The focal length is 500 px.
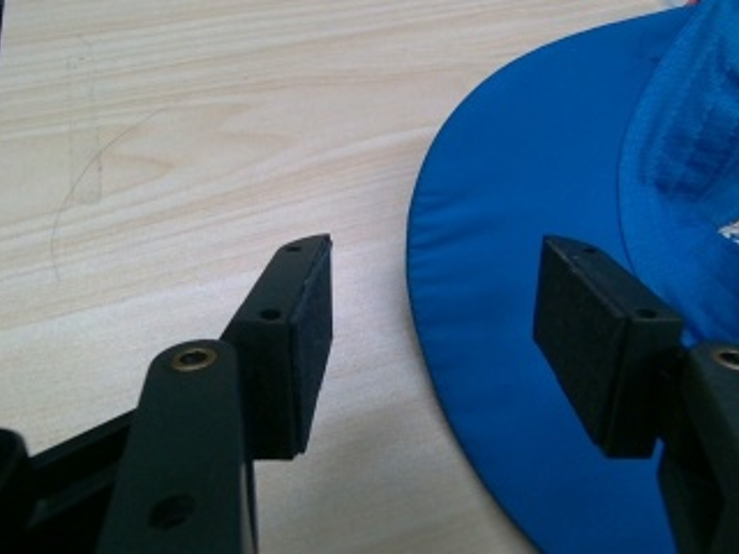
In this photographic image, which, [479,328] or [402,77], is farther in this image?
[402,77]

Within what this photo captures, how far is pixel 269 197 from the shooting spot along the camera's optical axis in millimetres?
170

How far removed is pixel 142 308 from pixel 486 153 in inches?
4.30

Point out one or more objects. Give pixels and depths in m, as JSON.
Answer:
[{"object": "blue brim", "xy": [493, 312], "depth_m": 0.137}]

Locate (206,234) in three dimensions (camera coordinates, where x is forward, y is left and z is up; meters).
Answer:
(0.163, 0.051, 0.014)

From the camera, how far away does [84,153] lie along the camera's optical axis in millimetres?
181

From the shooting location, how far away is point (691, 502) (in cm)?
6.3

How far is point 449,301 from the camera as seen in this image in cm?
13.7

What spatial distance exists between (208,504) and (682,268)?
14.7cm

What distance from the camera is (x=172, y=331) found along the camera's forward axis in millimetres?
147

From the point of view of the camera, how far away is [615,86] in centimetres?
14.7

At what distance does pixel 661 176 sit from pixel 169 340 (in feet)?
0.51

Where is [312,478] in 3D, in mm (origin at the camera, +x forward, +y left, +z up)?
(126, 14, -50)

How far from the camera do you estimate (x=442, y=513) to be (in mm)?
121

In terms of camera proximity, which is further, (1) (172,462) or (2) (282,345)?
(2) (282,345)

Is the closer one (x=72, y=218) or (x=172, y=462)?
(x=172, y=462)

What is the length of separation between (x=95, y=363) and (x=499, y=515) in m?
0.12

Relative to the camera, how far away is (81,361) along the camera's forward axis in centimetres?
14.3
